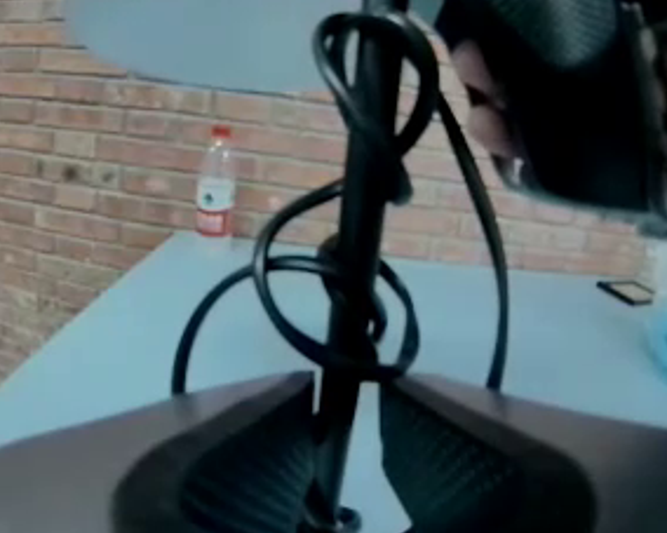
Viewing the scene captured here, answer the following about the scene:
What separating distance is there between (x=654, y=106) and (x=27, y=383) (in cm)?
46.2

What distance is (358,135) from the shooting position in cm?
9.0

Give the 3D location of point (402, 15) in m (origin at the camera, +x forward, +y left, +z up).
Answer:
(0.080, -0.019, 0.067)

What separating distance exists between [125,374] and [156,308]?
0.126 meters

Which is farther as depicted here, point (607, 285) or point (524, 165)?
point (607, 285)

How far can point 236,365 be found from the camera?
0.371 metres

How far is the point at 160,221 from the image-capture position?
71.0 centimetres

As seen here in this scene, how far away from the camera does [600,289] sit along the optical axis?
716 millimetres

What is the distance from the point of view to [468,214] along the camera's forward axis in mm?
735

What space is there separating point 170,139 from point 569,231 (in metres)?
0.930

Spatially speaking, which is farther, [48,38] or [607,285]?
[607,285]

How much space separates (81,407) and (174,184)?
1.703 ft

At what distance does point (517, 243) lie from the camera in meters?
0.767

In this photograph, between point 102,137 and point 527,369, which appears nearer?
point 527,369

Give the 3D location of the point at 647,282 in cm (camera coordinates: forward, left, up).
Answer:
(84.4, -91.0, -8.0)

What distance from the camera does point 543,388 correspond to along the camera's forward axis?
1.275ft

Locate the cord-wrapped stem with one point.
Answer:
(355,297)

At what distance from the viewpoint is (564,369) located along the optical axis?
16.76 inches
